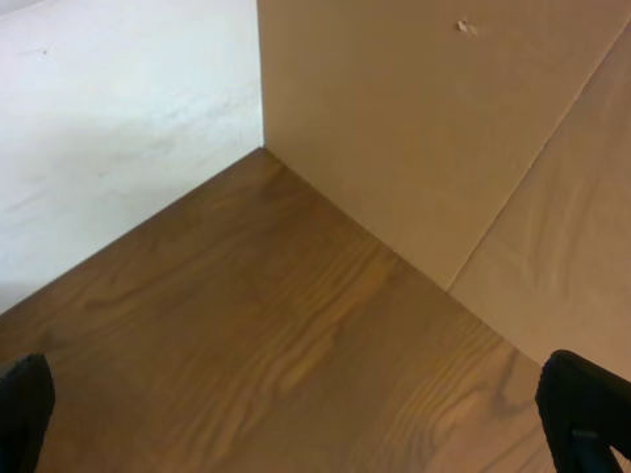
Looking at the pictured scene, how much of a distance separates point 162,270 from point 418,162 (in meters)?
0.401

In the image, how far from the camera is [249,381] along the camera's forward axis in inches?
21.85

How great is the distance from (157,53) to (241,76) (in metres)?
0.153

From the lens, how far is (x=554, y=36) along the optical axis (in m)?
0.334

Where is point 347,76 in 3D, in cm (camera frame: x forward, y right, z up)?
(52.5, 3.9, 19.7)

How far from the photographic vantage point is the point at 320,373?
1.855 feet

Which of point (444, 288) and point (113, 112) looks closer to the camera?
point (113, 112)

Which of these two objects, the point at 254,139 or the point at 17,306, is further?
the point at 254,139

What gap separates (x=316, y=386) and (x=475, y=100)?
0.389 meters

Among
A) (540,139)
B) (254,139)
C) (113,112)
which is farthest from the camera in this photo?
(254,139)

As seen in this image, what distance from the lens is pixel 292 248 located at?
2.202 ft

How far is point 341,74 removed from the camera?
530mm

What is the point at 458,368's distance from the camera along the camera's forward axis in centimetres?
57.9

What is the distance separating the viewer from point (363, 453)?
51.5 centimetres

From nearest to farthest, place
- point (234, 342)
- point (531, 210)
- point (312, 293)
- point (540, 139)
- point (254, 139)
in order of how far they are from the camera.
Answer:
point (540, 139) < point (531, 210) < point (234, 342) < point (312, 293) < point (254, 139)

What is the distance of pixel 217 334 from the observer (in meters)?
0.588

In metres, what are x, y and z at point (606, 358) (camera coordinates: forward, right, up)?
(0.490, 0.331, -0.138)

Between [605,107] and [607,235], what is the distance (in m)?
0.126

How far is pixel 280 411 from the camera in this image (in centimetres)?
53.6

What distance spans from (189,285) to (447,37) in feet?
1.520

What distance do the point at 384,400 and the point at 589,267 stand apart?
28.5 cm

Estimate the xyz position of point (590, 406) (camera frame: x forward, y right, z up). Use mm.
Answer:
(82, 53, -33)

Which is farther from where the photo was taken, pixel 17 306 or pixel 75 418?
pixel 17 306
